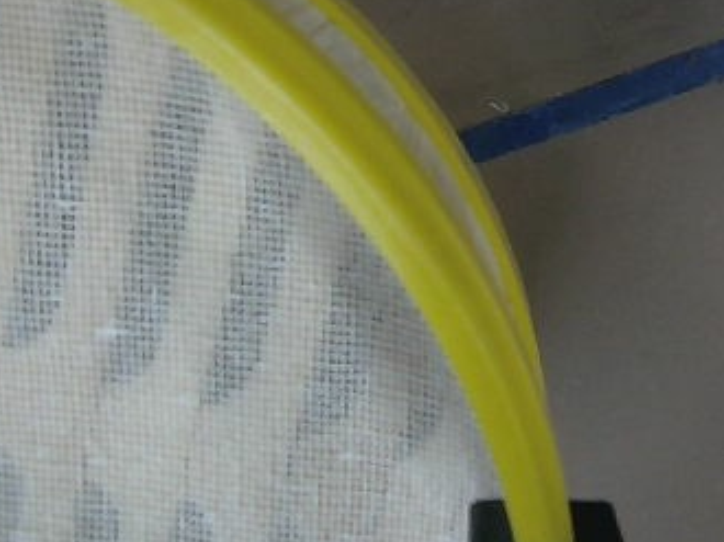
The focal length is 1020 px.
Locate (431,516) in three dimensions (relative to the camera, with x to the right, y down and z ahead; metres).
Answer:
(0.012, 0.042, 0.178)

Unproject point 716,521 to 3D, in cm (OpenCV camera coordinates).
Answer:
(10.1, 7.1, 28.8)

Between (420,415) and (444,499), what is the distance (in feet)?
0.05

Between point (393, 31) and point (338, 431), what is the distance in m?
0.12

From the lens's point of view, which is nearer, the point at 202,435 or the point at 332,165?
the point at 332,165

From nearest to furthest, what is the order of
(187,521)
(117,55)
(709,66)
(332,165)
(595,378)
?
(332,165) < (117,55) < (187,521) < (709,66) < (595,378)

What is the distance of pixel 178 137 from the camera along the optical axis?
0.552ft

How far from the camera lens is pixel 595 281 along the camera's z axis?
27.1 centimetres

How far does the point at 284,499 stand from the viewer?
18.3 centimetres

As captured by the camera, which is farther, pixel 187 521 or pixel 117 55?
pixel 187 521

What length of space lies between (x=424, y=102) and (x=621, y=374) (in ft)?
0.47

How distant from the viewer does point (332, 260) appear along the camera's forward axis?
16.9 cm

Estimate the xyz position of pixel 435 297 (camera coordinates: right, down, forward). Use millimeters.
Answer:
(9, 3, 131)

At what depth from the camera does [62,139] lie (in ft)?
0.56

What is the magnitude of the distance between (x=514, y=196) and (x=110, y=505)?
129 mm

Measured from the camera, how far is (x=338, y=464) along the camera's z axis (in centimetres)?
17.9

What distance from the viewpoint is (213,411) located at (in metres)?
0.18

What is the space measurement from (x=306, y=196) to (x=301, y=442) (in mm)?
43

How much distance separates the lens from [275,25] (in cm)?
12.7

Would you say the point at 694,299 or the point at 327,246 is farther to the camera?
the point at 694,299

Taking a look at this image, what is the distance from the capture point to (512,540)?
143 mm

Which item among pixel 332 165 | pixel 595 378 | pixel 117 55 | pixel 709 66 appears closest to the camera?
pixel 332 165

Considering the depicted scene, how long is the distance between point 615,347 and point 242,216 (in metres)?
0.14
